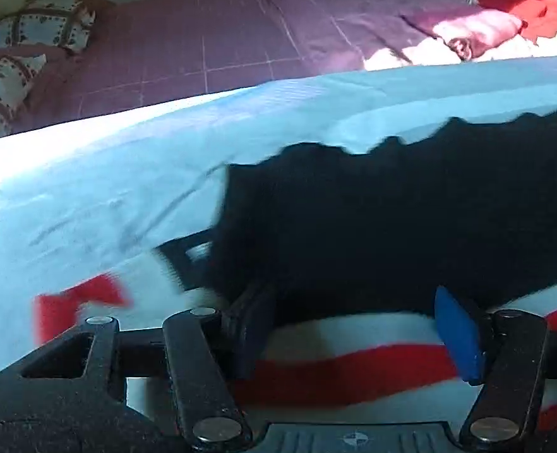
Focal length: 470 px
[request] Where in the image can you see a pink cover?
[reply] x=243, y=40
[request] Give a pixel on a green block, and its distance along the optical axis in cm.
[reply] This image doesn't seem to have a green block in it.
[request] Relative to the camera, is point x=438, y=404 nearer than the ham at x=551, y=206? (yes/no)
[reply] I can't see the ham here.
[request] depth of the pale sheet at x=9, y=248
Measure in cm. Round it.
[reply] Approximately 21 centimeters.
